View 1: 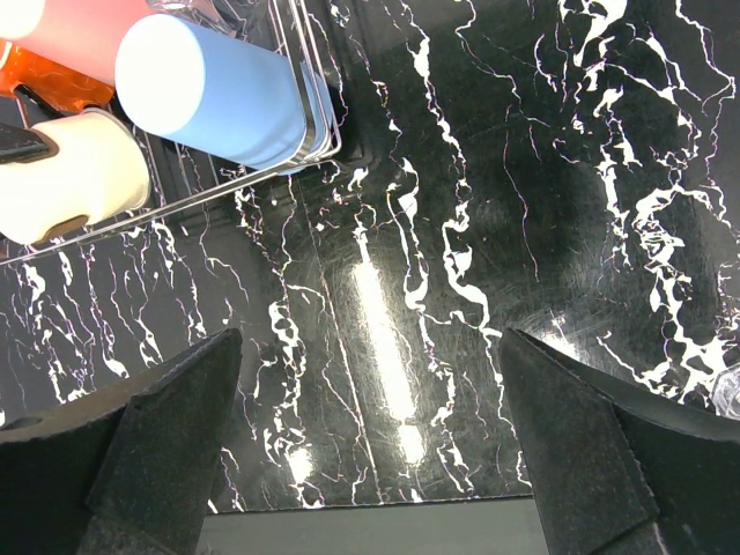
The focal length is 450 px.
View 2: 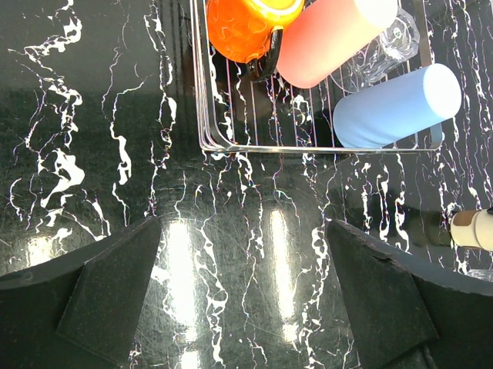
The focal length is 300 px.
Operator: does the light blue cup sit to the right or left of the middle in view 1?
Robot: Left
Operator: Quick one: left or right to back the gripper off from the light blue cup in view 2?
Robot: Left
